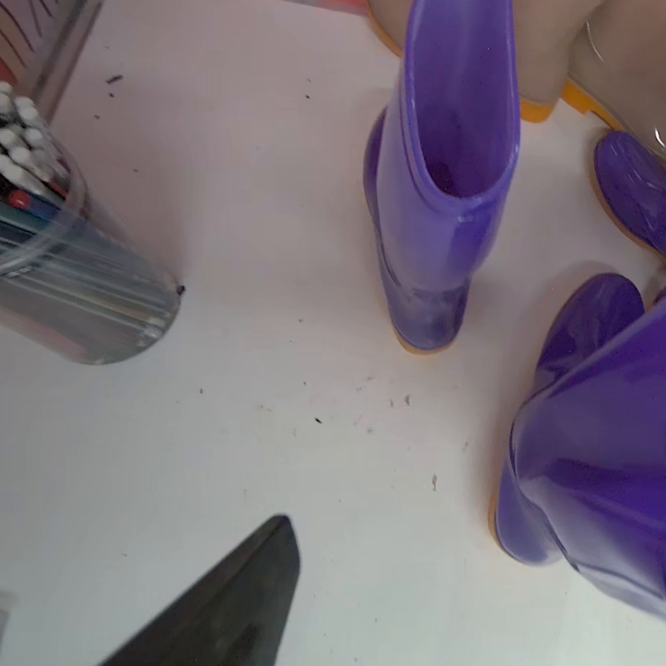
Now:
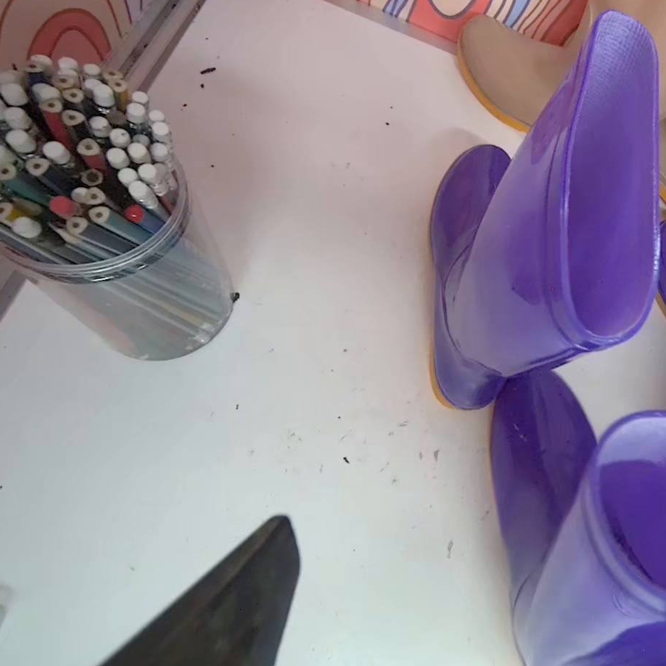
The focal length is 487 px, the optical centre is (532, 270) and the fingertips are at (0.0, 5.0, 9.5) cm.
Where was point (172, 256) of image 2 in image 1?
[83, 246]
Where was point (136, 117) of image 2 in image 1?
[2, 106]
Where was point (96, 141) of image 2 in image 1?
out of view
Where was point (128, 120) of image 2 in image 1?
out of view
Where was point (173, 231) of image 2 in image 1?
[76, 219]
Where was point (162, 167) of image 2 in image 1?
[41, 153]
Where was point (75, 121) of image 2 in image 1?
out of view
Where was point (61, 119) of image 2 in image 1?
out of view
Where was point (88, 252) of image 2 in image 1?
out of view
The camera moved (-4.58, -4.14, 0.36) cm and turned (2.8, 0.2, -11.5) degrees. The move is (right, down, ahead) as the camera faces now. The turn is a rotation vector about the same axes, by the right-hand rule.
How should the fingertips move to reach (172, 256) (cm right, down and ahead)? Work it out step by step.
Same point in image 1: (83, 246)
Lens distortion: small
With the camera's turn undone = (83, 246) rotated by (-2.8, -0.2, 11.5) degrees = (94, 181)
Parallax in x = 94 - 172 = -78 px
Pixels from centre = 94 - 532 = -438 px
Depth = (focal length * move right - pixels from centre * move ahead) / parallax = (487 * (-4.58) - (-438) * 0.36) / (-78) = (-2230.46 - (-157.68)) / (-78) = -2072.78 / (-78) = 26.6 cm
Right of the camera = (x - centre x) * depth / focal length = (172 - 532) * 26.6 / 487 = -19.7 cm
Down from the camera = (y - centre y) * depth / focal length = (256 - 270) * 26.6 / 487 = -0.8 cm
From the fingertips = (right, down, depth) - fingertips = (-19.7, -0.8, 26.6) - (0.0, 5.0, 9.5) = (-19.7, -5.8, 17.1) cm
If I closed now, would that point be between the fingertips? no
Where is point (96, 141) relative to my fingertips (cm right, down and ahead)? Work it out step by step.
Same point in image 1: out of view, so can't triangulate
Depth by eye ~ 21.6 cm
Right of the camera ~ -19.4 cm
Down from the camera ~ -5.4 cm
From the fingertips = (right, down, depth) - fingertips = (-19.4, -5.4, 21.6) - (0.0, 5.0, 9.5) = (-19.4, -10.4, 12.1) cm
If I closed now, would that point be between the fingertips? no
